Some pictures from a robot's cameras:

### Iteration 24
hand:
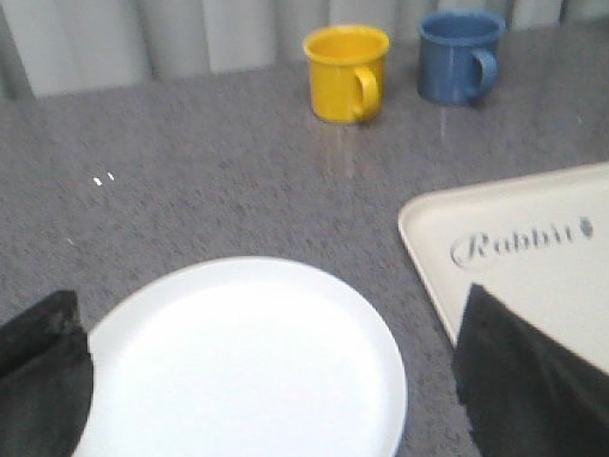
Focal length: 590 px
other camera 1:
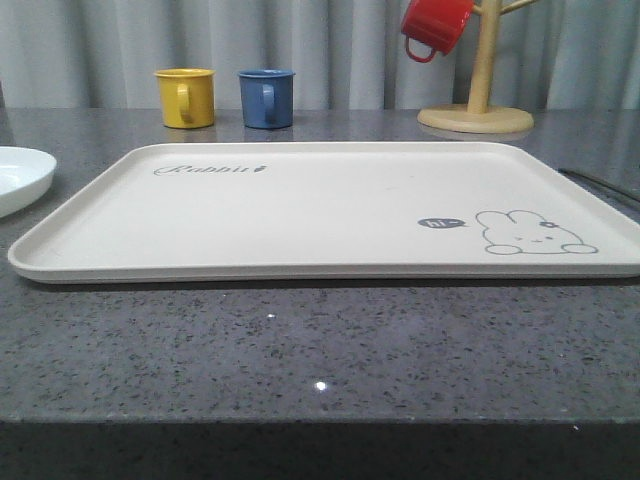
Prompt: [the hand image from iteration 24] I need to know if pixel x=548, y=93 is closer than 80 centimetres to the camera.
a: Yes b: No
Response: a: Yes

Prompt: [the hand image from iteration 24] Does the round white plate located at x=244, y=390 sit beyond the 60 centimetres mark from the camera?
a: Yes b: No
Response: b: No


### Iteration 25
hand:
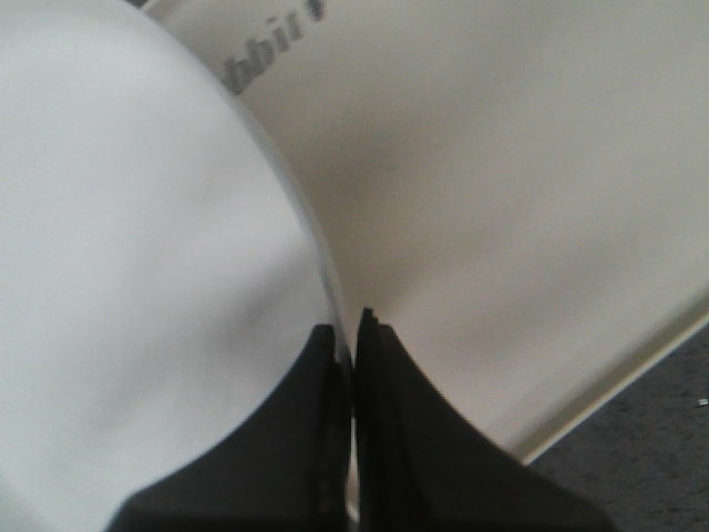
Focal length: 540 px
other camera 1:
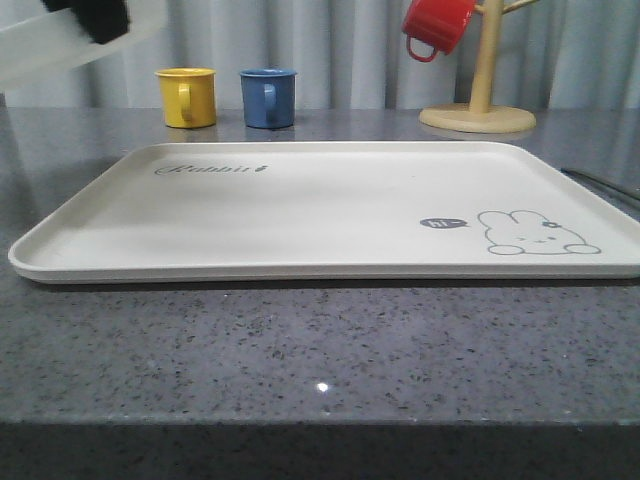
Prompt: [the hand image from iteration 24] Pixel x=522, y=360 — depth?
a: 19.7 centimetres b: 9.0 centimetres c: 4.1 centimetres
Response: b: 9.0 centimetres

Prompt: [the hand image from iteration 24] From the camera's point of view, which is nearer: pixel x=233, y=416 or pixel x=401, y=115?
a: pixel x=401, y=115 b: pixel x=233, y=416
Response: b: pixel x=233, y=416

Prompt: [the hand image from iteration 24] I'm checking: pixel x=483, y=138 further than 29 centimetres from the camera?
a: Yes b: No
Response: a: Yes

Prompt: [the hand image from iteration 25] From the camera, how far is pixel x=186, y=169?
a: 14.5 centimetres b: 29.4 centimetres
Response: a: 14.5 centimetres

